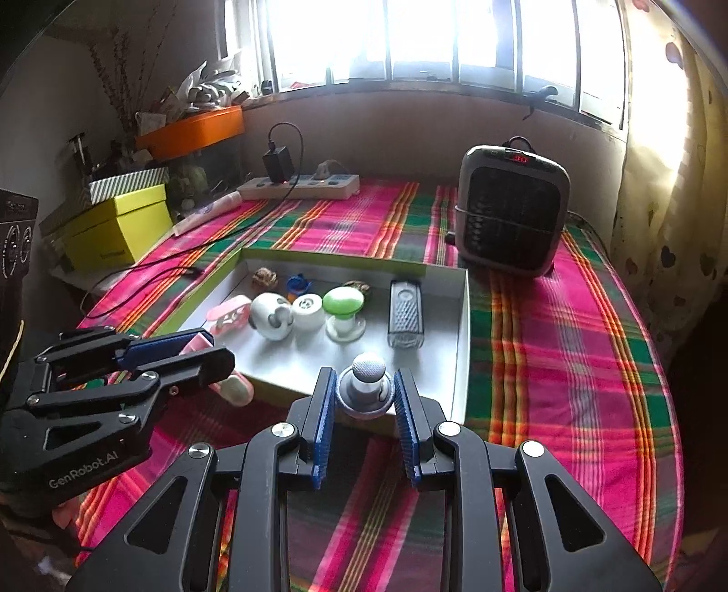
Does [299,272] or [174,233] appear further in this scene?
[174,233]

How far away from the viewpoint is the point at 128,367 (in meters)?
0.106

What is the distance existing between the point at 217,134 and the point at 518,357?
66.5 centimetres

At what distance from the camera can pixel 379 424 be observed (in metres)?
0.154

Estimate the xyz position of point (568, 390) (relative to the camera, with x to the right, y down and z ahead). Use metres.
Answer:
(0.164, 0.067, 0.171)

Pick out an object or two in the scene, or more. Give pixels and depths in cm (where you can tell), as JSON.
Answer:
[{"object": "orange tray", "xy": [195, 129], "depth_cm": 41.8}, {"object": "grey heater", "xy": [512, 209], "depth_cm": 23.3}, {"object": "yellow box", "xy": [113, 227]}]

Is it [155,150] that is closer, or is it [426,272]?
[426,272]

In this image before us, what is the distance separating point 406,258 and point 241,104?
0.585 meters

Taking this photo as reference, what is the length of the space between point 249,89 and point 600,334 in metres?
0.811

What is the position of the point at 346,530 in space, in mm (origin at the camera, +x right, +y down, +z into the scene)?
(-9, 128, 121)

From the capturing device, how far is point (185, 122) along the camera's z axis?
39.8 cm

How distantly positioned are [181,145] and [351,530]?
2.221 feet

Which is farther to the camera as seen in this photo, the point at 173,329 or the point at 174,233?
the point at 174,233

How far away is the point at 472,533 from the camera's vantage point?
0.041 metres

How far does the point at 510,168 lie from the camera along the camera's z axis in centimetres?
21.3

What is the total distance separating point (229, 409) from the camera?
0.600ft

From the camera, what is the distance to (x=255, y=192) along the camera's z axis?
503mm

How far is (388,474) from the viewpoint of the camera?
14.7 cm
